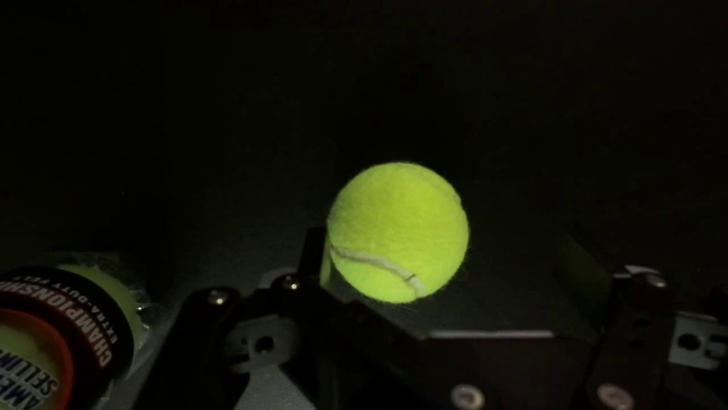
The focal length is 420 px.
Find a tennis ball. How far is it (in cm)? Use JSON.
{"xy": [398, 220], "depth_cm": 17.7}
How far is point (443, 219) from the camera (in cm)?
18.4
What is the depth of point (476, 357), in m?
0.093
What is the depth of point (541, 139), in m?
0.236
